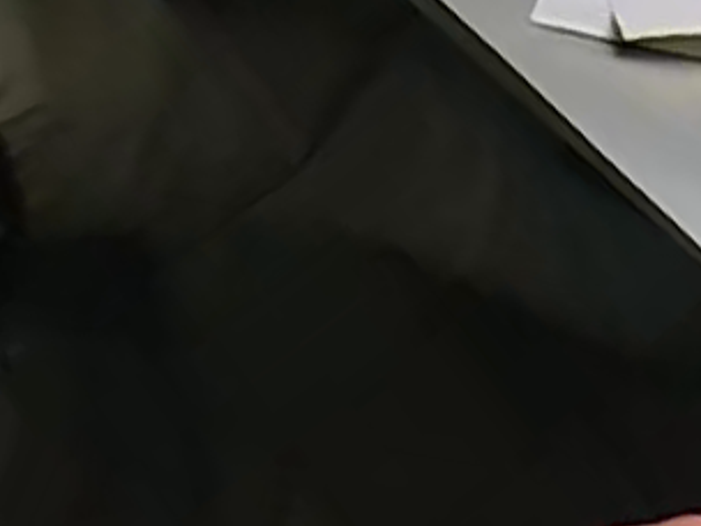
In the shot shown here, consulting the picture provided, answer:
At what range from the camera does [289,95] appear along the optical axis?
1111 millimetres

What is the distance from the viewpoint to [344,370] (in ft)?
4.611

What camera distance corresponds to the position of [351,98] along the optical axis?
3.555ft

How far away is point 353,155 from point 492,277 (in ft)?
0.881

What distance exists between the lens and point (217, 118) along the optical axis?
108.1cm

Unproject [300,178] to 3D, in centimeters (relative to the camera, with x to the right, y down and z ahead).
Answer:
(-3.9, -6.7, 106.8)

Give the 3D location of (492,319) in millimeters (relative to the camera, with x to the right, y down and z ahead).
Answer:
(145, 57, 1354)

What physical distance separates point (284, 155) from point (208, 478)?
1.711 ft

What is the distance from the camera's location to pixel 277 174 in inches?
41.65

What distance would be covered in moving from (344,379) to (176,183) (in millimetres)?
442

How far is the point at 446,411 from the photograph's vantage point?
1.436 m

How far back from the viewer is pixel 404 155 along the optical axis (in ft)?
3.790

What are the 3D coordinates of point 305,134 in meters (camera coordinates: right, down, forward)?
(-0.036, -0.104, 1.081)

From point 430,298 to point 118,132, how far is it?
467 mm

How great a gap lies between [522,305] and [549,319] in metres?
0.035

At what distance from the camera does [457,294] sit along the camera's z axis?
4.395 ft

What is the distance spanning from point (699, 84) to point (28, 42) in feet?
2.062

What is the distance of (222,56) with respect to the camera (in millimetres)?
1107
